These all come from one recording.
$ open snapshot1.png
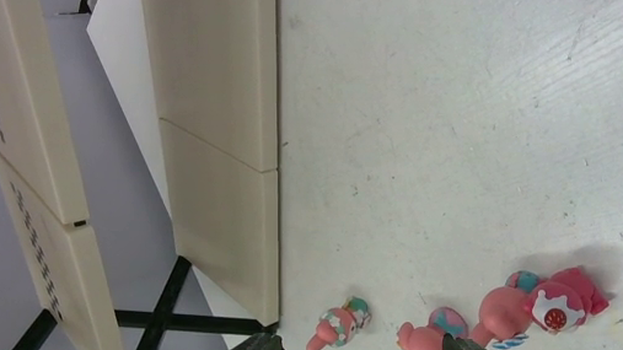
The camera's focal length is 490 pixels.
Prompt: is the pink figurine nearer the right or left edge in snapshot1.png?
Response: right

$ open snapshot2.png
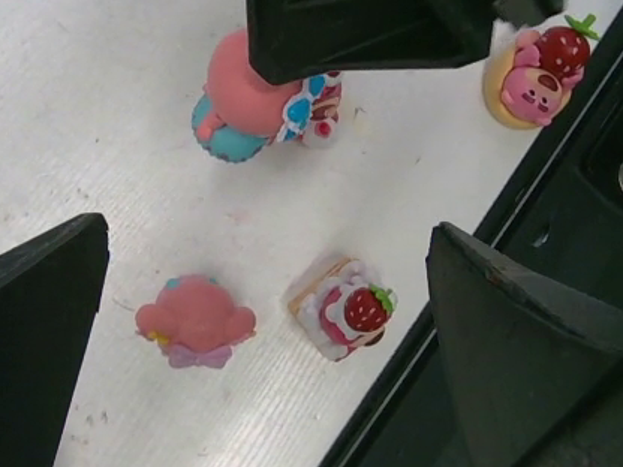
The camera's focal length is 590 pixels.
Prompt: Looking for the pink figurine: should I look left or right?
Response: left

